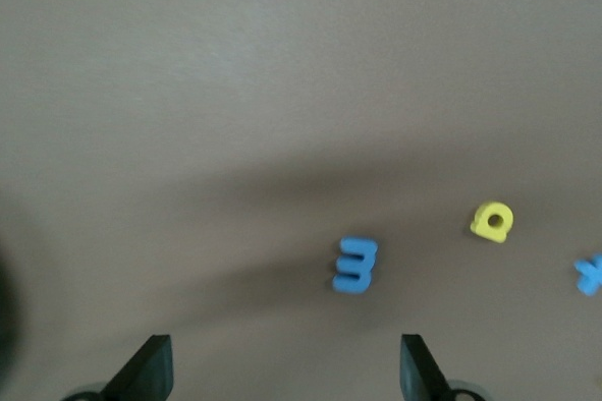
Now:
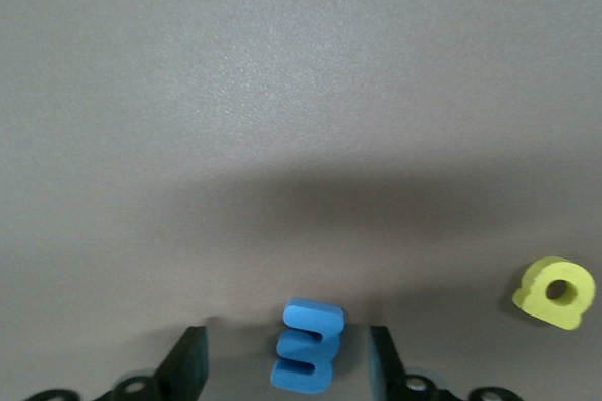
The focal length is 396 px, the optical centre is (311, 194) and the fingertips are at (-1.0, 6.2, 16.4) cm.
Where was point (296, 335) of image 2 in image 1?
[347, 258]
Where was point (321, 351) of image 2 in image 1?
[363, 266]
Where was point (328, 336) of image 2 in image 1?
[367, 256]
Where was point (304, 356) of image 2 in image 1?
[353, 271]
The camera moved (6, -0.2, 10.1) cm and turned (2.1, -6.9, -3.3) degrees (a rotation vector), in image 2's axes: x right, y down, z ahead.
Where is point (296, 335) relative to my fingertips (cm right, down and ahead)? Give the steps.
Match in image 1: (347, 258)
Lens distortion: small
Without the rotation = (347, 258) rotated by (-2.1, 6.9, 3.3) degrees = (392, 278)
Parallax in x = 392 - 296 = 96 px
Pixels from centre = 392 - 311 = 81 px
Depth = (focal length × move right - pixels from centre × move ahead) / parallax = (396 × 6 - 81 × 10.1) / 96 = (2376 - 818.1) / 96 = 1557.9 / 96 = 16.2 cm
Right of the camera = (x - centre x) × depth / focal length = (296 - 311) × 16.2 / 396 = -0.6 cm
Down from the camera = (y - centre y) × depth / focal length = (335 - 194) × 16.2 / 396 = 5.8 cm
Offset = (right, down, depth) - fingertips = (-0.6, 5.8, 16.2) - (-1.0, 6.2, 16.4) = (0.4, -0.4, -0.2) cm
If I closed now, would that point be between the fingertips? yes
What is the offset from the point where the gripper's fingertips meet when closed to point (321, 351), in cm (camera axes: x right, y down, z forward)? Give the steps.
Match in image 1: (363, 266)
Lens distortion: small
Without the rotation = (363, 266) rotated by (-2.1, 6.9, 3.3) degrees = (408, 287)
Parallax in x = 408 - 321 = 87 px
Pixels from centre = 408 - 311 = 97 px
Depth = (focal length × move right - pixels from centre × move ahead) / parallax = (396 × 6 - 97 × 10.1) / 87 = (2376 - 979.7) / 87 = 1396.3 / 87 = 16.0 cm
Right of the camera = (x - centre x) × depth / focal length = (321 - 311) × 16.0 / 396 = 0.4 cm
Down from the camera = (y - centre y) × depth / focal length = (351 - 194) × 16.0 / 396 = 6.3 cm
Offset = (right, down, depth) - fingertips = (0.4, 6.3, 16.0) - (-1.0, 6.2, 16.4) = (1.4, 0.1, -0.4) cm
If I closed now, would that point be between the fingertips? yes
